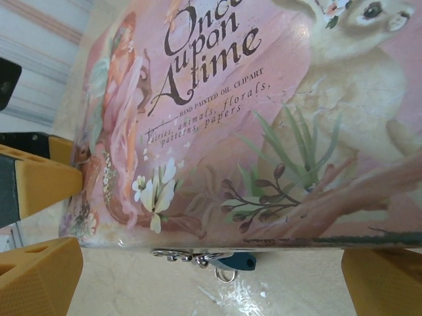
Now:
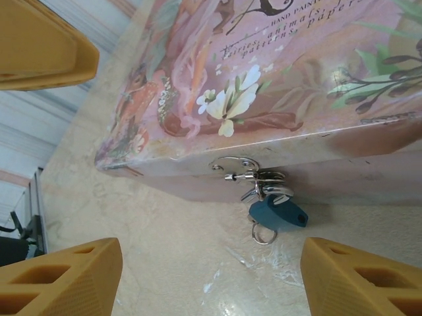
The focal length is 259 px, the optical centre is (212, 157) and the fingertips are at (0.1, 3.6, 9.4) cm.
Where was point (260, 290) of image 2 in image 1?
out of view
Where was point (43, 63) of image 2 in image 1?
out of view
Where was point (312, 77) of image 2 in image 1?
[210, 185]
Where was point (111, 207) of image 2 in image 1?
[93, 252]
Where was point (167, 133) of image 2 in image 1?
[112, 217]
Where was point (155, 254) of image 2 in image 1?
[139, 297]
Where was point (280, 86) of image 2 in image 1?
[190, 188]
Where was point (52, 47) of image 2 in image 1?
out of view
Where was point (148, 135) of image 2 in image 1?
[98, 216]
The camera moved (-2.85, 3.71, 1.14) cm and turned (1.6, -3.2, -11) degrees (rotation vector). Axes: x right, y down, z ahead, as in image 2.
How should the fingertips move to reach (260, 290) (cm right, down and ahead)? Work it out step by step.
In image 1: out of view, so can't triangulate
Depth by eye ≈ 15.2 cm
Right of the camera = (x - centre x) · depth / focal length = (260 - 212) · 15.2 / 259 = 2.8 cm
Down from the camera = (y - centre y) · depth / focal length = (290 - 157) · 15.2 / 259 = 7.8 cm
Offset = (right, down, depth) - fingertips = (2.8, 7.8, 15.2) - (0.1, 3.6, 9.4) = (2.7, 4.2, 5.8) cm
Between the fingers? no
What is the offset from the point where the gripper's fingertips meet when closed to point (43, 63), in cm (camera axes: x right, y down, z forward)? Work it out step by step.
In image 1: out of view, so can't triangulate
Depth by eye ≈ 10.7 cm
Right of the camera = (x - centre x) · depth / focal length = (43 - 212) · 10.7 / 259 = -7.0 cm
Down from the camera = (y - centre y) · depth / focal length = (63 - 157) · 10.7 / 259 = -3.9 cm
Offset = (right, down, depth) - fingertips = (-7.0, -3.9, 10.7) - (0.1, 3.6, 9.4) = (-7.1, -7.5, 1.3) cm
Between the fingers? no
